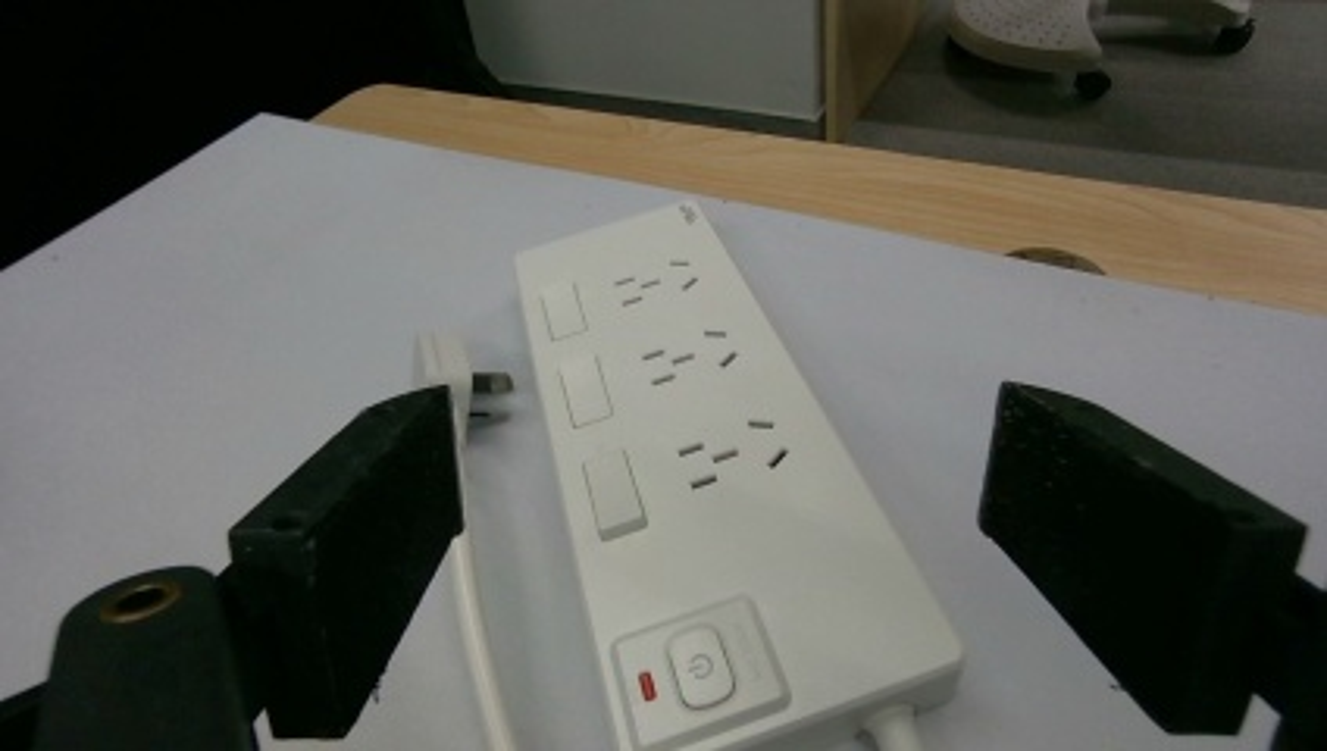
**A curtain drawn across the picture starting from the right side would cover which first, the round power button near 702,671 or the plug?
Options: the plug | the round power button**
the round power button

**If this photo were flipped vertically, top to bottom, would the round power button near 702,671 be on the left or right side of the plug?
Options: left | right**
right

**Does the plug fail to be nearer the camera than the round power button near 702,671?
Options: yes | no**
yes

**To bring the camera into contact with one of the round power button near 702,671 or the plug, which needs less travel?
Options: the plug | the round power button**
the round power button

